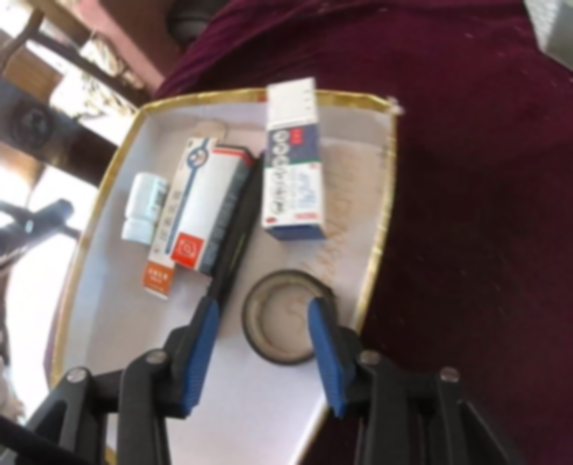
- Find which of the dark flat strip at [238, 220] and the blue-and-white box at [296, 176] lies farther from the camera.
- The dark flat strip.
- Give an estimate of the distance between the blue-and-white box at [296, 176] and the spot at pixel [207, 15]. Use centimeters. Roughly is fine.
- Approximately 113 cm.
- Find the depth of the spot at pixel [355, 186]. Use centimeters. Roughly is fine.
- Approximately 18 cm.
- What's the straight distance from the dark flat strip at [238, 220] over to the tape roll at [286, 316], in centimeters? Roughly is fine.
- Approximately 7 cm.
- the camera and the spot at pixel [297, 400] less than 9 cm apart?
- No.
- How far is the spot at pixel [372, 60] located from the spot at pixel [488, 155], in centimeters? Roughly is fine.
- Approximately 14 cm.
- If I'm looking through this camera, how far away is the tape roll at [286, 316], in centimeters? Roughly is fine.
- Approximately 17 cm.
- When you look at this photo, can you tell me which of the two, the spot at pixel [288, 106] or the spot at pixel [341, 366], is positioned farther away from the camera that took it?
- The spot at pixel [288, 106].
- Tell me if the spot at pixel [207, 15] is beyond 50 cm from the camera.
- Yes.
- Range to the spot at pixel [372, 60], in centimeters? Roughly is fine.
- Approximately 22 cm.
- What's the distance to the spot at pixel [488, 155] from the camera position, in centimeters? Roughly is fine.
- Approximately 16 cm.
